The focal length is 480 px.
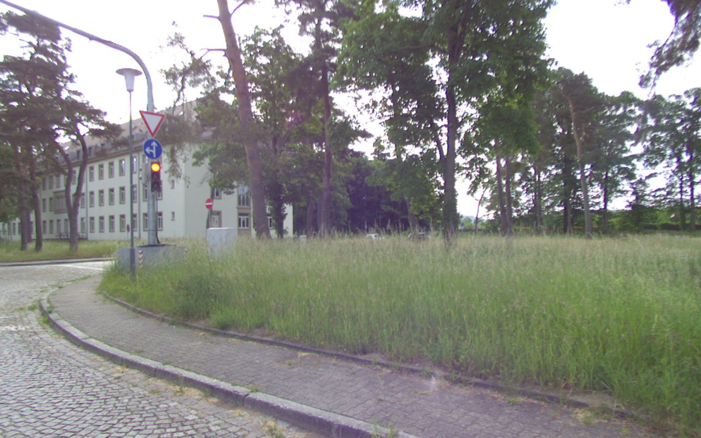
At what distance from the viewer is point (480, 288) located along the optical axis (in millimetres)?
5633

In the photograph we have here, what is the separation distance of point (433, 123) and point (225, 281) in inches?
610

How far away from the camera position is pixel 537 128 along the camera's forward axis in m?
20.3

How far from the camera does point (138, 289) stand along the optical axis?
391 inches

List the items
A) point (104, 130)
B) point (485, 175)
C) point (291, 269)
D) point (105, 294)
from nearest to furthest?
point (291, 269), point (105, 294), point (485, 175), point (104, 130)

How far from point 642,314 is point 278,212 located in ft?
85.8

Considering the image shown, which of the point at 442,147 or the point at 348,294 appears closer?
the point at 348,294

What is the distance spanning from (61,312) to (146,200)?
51.6 m

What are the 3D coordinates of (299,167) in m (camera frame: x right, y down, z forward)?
(-3.39, -3.32, 31.59)

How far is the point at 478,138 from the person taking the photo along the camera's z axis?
1999cm

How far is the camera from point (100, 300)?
10707 mm

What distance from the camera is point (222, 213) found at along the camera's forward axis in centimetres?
5577

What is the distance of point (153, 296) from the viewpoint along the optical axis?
9.32 metres

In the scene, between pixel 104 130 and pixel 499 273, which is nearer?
pixel 499 273

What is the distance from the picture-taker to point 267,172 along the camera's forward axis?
2651 centimetres

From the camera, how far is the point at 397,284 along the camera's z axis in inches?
230

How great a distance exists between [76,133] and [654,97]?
3115cm

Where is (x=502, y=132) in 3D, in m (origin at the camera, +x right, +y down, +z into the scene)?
(6.05, -3.36, 19.72)

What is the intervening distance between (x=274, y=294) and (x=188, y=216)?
47.9m

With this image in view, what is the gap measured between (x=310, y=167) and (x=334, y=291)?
80.3 ft

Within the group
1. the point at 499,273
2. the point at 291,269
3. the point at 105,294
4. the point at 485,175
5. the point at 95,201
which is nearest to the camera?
the point at 499,273

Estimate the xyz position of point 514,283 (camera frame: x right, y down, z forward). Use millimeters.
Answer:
(1789, 688, 5358)

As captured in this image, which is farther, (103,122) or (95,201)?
(95,201)
